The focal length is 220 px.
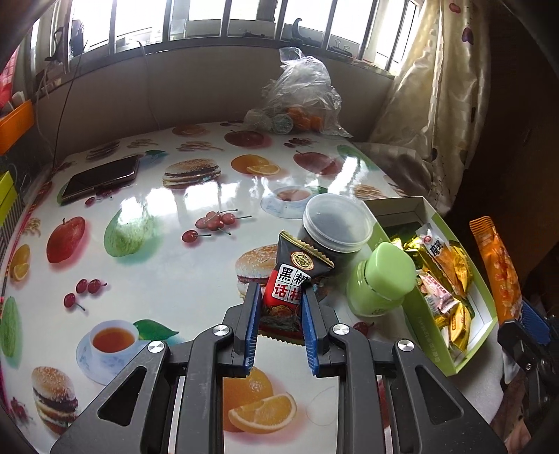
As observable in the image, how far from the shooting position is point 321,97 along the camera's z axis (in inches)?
14.91

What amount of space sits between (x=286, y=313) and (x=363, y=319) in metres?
0.13

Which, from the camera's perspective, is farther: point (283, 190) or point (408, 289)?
point (283, 190)

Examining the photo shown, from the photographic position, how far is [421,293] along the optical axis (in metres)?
0.18

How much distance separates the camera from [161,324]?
163mm

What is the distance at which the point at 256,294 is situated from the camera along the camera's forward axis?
0.353 ft

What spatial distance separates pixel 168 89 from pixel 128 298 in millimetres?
470

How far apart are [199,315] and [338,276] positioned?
0.489 feet

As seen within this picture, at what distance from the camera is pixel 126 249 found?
0.20 metres

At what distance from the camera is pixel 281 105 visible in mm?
404

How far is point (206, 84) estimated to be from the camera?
0.41 meters

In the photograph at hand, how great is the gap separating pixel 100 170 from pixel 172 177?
16.1 cm

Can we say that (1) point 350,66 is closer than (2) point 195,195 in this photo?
No

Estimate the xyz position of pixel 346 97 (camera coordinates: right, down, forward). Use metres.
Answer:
(0.219, -0.436, 0.556)

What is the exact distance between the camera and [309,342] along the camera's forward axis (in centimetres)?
8.0

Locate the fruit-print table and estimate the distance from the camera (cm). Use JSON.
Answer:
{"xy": [147, 272], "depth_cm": 19.3}

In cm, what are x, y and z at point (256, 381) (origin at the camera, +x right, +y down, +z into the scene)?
(-1.7, 12.1, 14.7)
